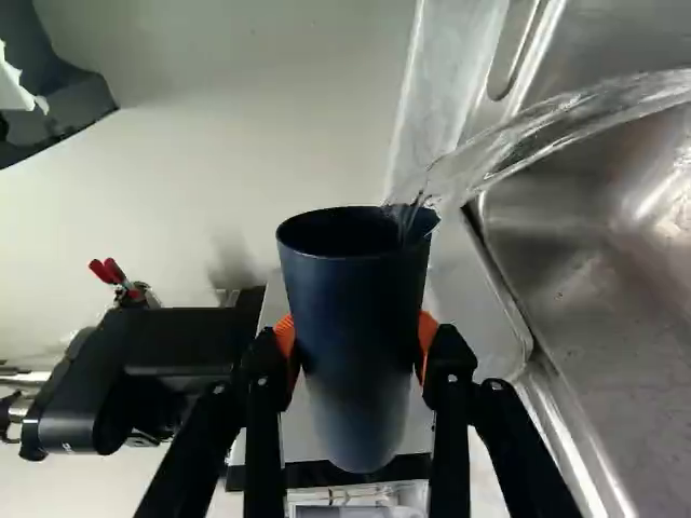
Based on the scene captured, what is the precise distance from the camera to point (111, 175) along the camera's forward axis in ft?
1.50

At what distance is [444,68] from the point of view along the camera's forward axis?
34.9 cm

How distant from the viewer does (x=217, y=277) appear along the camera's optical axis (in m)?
0.67

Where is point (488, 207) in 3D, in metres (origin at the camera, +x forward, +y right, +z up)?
(0.337, 0.174, 0.080)

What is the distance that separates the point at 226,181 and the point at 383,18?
1.167 feet

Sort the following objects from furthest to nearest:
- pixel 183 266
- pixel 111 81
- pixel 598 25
1. pixel 183 266
2. pixel 111 81
3. pixel 598 25

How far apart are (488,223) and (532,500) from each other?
31.1 centimetres

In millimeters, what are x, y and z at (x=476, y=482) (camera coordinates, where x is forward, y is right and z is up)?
(336, 160, -284)

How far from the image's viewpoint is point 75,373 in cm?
40.9

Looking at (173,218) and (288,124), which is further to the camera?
(173,218)

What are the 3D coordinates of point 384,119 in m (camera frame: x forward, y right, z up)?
(0.418, 0.048, 0.243)

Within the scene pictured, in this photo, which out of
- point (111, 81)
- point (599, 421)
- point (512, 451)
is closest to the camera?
point (512, 451)

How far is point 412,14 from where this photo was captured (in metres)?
0.33

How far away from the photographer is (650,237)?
29.5cm

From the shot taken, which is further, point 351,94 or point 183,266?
point 183,266

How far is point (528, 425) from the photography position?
0.10 meters

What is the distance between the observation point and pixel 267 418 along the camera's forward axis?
4.18 inches

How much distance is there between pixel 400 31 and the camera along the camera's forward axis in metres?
0.34

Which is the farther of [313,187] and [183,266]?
[183,266]

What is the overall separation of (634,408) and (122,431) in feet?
2.27

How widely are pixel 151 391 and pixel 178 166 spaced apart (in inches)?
16.28

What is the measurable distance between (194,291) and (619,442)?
824mm

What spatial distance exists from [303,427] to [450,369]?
0.31 meters
